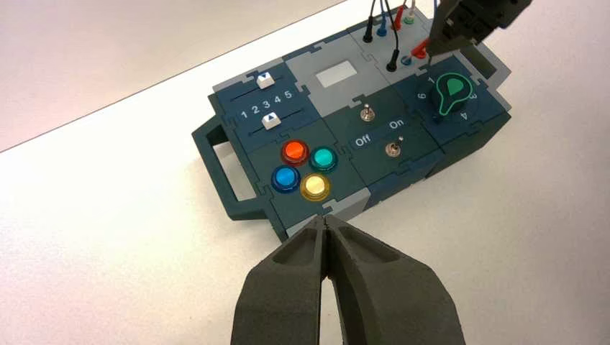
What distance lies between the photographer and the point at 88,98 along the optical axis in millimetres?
457

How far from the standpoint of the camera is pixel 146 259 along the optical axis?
388 mm

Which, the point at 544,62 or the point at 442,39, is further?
the point at 544,62

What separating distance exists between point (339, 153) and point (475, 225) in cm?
20.3

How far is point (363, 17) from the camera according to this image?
54.0 centimetres

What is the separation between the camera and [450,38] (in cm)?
31.4

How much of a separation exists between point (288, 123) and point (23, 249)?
0.377 metres

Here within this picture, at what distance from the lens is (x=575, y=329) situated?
1.149 feet

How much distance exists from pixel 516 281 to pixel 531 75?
32.8 centimetres

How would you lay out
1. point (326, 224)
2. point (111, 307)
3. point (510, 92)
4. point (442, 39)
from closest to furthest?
point (326, 224) < point (442, 39) < point (111, 307) < point (510, 92)

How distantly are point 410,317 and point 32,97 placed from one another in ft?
1.782

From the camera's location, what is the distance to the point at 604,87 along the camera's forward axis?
0.476m

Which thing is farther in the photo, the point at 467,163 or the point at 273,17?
the point at 273,17

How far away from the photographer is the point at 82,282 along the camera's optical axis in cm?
37.9

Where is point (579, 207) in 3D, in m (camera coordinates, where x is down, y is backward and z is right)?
(0.043, -0.404, 0.361)

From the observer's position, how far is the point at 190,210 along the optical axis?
40.9 centimetres

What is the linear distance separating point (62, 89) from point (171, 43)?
0.162 metres

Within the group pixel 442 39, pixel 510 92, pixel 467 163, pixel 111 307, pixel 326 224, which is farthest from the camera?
pixel 510 92

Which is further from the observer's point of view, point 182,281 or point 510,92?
point 510,92

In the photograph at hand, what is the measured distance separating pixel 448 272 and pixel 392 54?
11.21 inches

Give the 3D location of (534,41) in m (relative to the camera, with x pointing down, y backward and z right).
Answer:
(-0.223, -0.516, 0.386)

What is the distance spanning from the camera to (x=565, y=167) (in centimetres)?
42.6

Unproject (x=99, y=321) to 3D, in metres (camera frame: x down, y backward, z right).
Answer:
(0.174, -0.363, -0.240)
